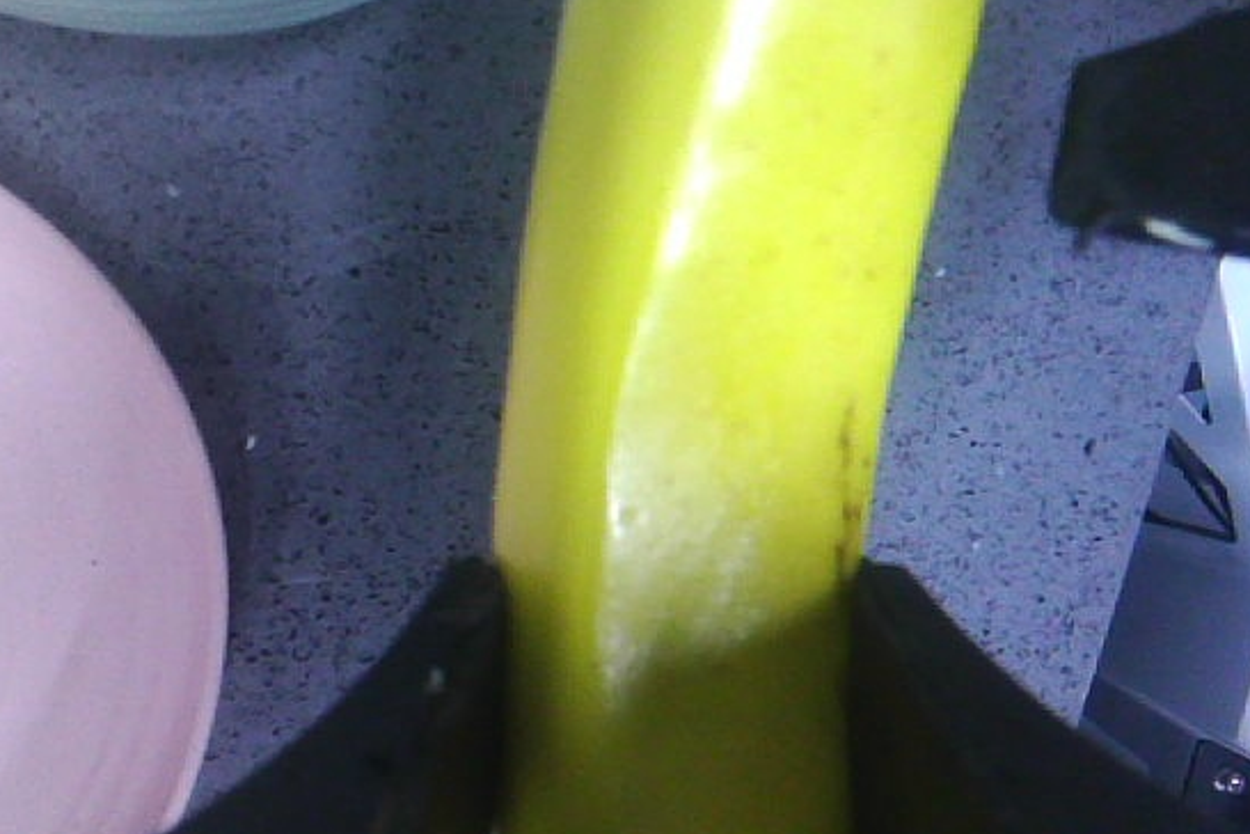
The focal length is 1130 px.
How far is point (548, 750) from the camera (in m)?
0.078
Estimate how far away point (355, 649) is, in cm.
24.2
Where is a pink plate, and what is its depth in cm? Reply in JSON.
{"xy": [83, 521], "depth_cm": 22.7}
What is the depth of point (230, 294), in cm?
24.6
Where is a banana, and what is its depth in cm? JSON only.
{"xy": [770, 33], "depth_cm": 10.4}
